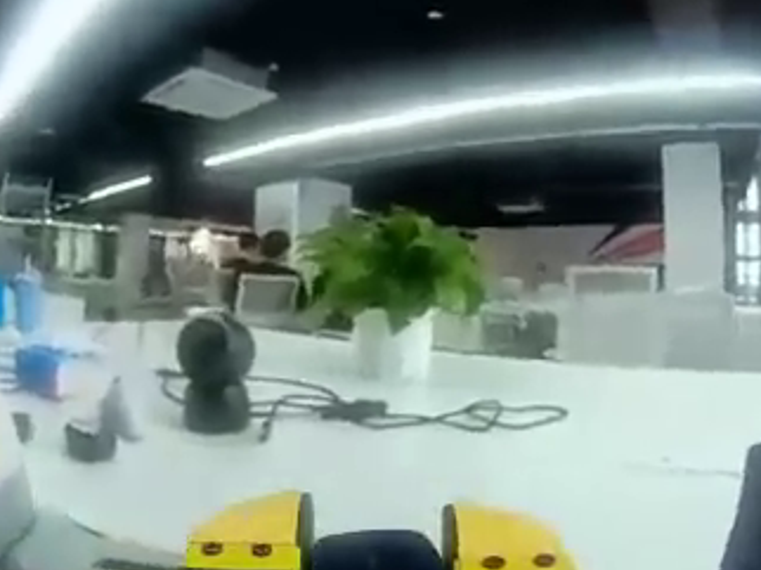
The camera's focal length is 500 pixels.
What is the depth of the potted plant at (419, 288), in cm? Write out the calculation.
Actual span ≈ 28.8 cm
Edge pixels: (323, 311), (480, 274)
Span in pixels = √((480 − 323)² + (311 − 274)²) = 161 px
Distance from the camera = focal length × actual span / span in pixels = 500 × 28.8 / 161 = 89.4 cm
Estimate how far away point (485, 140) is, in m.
4.535
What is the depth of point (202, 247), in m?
4.976
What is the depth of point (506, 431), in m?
0.570
